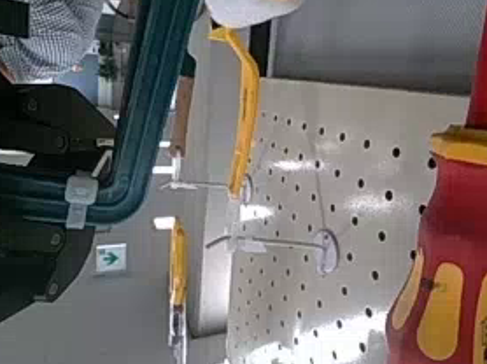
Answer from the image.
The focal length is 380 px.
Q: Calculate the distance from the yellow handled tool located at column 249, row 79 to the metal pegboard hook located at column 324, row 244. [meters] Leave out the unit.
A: 0.148
